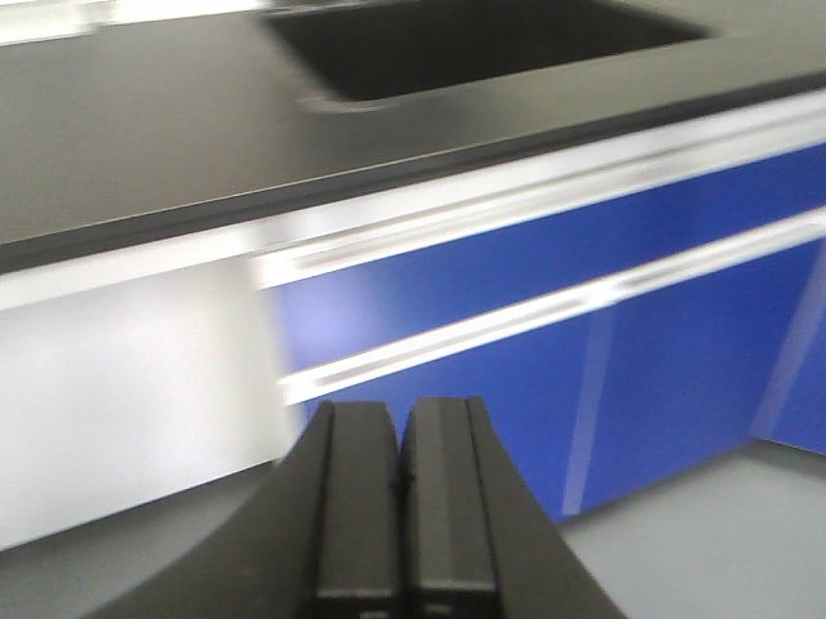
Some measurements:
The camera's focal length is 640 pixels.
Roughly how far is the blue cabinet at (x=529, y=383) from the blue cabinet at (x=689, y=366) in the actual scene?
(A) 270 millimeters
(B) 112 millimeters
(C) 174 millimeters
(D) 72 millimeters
A
